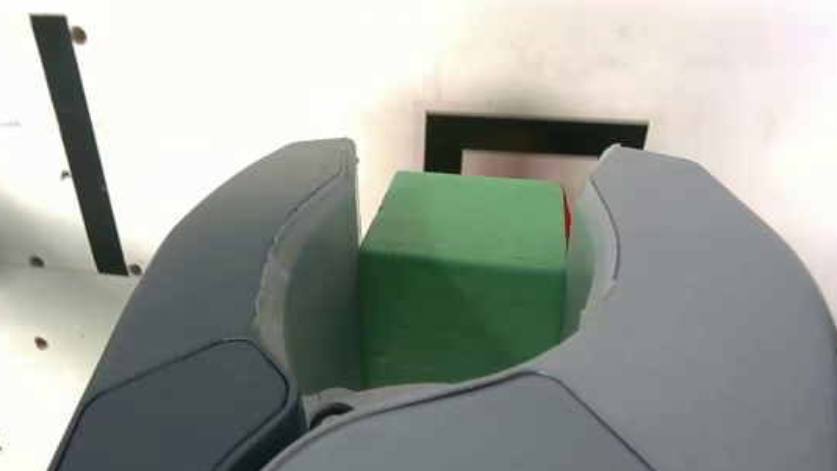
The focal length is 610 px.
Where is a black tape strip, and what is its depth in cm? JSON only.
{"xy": [52, 35], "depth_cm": 29.4}
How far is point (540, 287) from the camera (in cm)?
11.2
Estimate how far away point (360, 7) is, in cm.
26.4
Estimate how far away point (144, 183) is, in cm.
32.5
